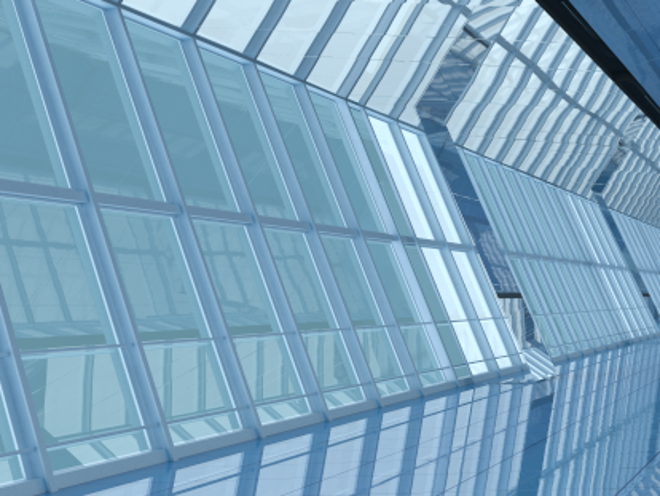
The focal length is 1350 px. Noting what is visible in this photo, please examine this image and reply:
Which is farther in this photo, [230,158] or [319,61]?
[319,61]

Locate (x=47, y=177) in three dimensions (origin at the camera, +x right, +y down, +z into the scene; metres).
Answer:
(-7.94, -1.92, 38.07)

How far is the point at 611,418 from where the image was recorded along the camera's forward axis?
13187mm

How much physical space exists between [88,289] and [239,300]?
4659 millimetres

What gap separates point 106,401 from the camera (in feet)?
117

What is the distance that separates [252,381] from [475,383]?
12.5 metres

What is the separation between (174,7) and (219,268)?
20.7 meters

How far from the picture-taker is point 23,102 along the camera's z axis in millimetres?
39514

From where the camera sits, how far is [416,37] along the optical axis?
14625 mm

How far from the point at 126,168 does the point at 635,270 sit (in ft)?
49.4

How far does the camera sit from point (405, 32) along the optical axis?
14.4 metres

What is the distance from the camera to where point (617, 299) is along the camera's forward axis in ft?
131

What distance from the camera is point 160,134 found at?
14.1 meters

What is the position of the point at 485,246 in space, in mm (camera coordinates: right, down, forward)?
(2455, -100, 22444)

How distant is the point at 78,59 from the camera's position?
39110 mm

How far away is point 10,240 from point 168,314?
20.8 ft

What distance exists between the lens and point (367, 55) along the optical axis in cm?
1641

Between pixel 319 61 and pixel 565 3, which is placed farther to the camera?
pixel 319 61

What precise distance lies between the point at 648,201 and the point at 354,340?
28.2 m

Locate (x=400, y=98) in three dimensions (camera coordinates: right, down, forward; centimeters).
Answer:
(109, -228, 2083)

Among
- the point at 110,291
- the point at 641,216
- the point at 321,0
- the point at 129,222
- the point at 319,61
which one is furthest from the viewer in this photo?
the point at 641,216

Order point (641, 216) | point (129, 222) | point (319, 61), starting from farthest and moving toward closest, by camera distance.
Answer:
1. point (641, 216)
2. point (129, 222)
3. point (319, 61)

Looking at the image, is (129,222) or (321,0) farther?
(129,222)
